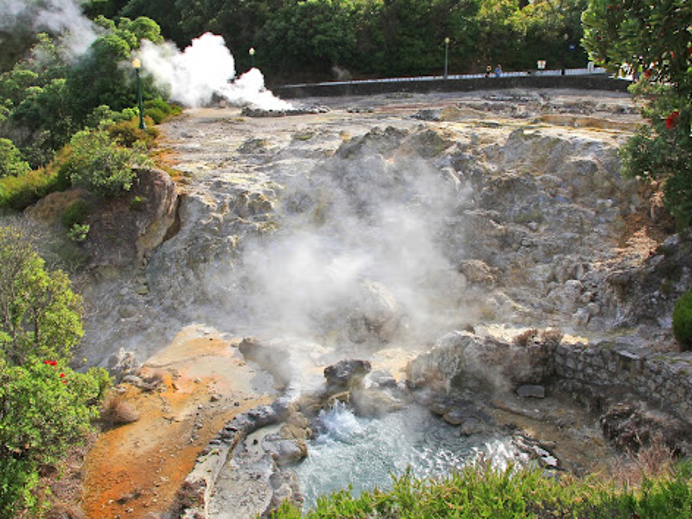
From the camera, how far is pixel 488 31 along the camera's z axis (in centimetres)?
3329

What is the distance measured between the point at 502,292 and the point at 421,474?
206 inches

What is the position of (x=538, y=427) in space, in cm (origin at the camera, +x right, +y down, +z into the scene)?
(308, 267, 993)

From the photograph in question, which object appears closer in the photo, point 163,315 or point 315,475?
point 315,475

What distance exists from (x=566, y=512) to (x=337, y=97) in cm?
2663

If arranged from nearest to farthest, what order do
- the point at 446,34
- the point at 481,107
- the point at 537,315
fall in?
the point at 537,315 < the point at 481,107 < the point at 446,34

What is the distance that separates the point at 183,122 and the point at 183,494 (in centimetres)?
1819

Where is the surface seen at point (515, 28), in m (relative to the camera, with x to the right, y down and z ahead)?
(8.95, -12.19, 32.59)

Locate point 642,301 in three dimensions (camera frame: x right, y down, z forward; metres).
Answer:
(5.48, 0.77, 11.33)

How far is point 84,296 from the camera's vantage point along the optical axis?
599 inches

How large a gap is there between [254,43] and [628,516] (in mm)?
34833

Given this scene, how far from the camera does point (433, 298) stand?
13497mm

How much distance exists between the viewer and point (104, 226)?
15850 millimetres

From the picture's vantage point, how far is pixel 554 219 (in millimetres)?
14389

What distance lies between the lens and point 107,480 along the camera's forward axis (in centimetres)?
967

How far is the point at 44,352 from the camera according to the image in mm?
10081

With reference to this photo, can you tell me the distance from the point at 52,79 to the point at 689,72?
26.9m

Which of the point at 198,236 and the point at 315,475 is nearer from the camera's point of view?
the point at 315,475

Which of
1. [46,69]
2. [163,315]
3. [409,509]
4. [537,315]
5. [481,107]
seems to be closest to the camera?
[409,509]

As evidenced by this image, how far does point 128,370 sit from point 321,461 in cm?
499

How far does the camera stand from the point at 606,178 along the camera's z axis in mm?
14578

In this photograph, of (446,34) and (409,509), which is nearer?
(409,509)

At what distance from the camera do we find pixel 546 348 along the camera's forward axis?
426 inches
